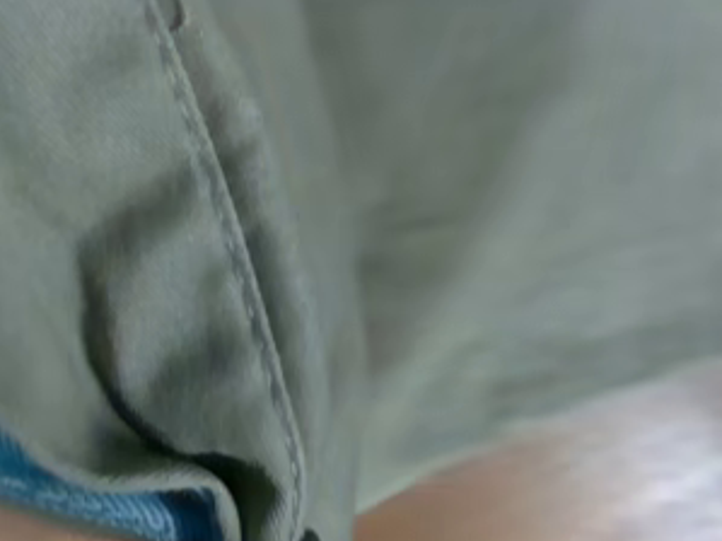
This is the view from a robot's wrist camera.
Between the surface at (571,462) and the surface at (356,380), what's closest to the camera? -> surface at (356,380)
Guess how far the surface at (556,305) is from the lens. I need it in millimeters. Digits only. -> 333
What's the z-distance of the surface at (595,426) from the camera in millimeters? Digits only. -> 351
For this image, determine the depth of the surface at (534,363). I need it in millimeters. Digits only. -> 336
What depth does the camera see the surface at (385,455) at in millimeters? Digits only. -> 321
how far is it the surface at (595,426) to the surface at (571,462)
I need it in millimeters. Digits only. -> 19
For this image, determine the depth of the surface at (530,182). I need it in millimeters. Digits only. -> 316
